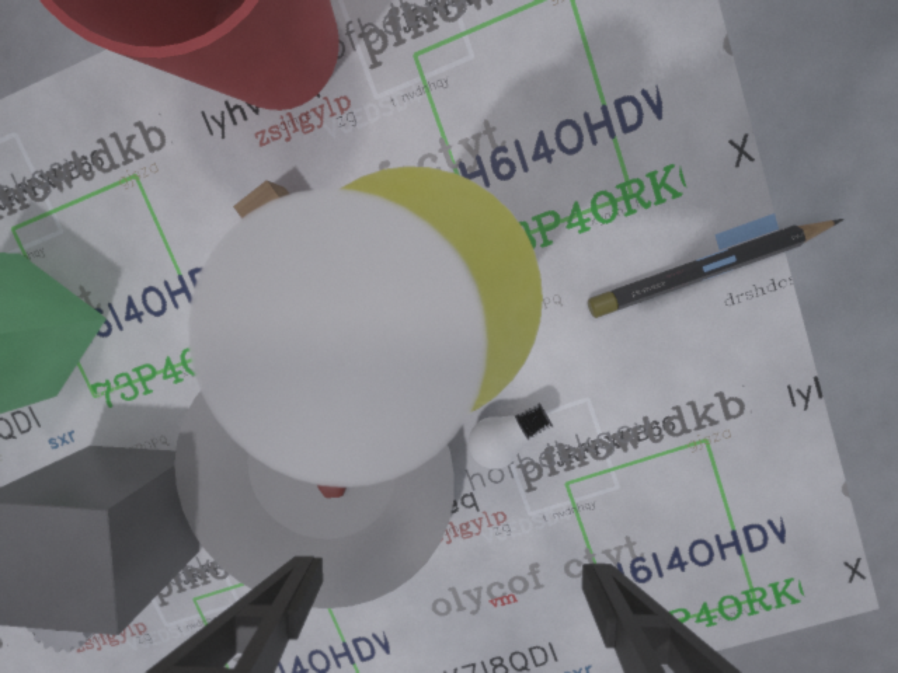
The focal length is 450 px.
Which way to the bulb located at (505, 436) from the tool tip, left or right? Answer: right
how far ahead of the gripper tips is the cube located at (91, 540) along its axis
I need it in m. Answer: 0.073 m
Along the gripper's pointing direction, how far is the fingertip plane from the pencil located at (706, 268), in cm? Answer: 11.0 cm
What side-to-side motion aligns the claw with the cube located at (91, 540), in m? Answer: left: 0.154 m
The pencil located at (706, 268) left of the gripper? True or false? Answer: false
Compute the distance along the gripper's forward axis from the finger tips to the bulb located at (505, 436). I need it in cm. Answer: 10.4 cm
